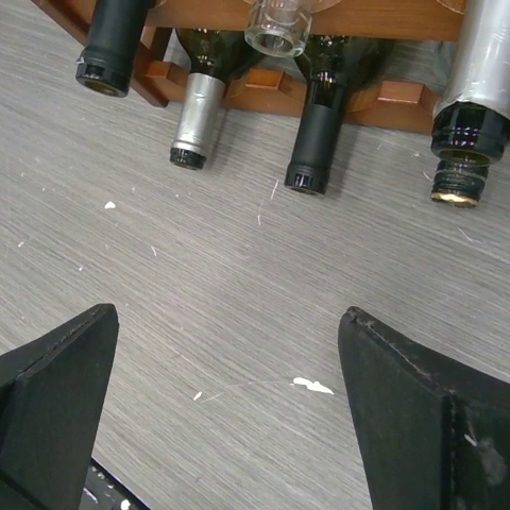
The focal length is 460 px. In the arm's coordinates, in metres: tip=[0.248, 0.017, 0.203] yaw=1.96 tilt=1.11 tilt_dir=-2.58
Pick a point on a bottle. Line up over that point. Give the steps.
Bottle: pixel (224, 57)
Spot straight below the gripper: (317, 338)
Error right in the image ≈ -0.052 m
Error up in the image ≈ 0.205 m
Image right, in the arm's axes = (cos(yaw), sin(yaw)) = (cos(1.96), sin(1.96)) = (-0.379, 0.925)
Image up, in the arm's axes = (-sin(yaw), cos(yaw)) = (-0.925, -0.379)
Move = error right · image right + error up · image up = -0.052 · (-0.379, 0.925) + 0.205 · (-0.925, -0.379) = (-0.170, -0.126) m
Target = tip + move = (0.248, 0.017) + (-0.170, -0.126) = (0.078, -0.109) m
Length of the move = √((-0.170)² + (-0.126)²) = 0.212 m
Lined up already (within 0.02 m)? 0.212 ≥ 0.02, so no
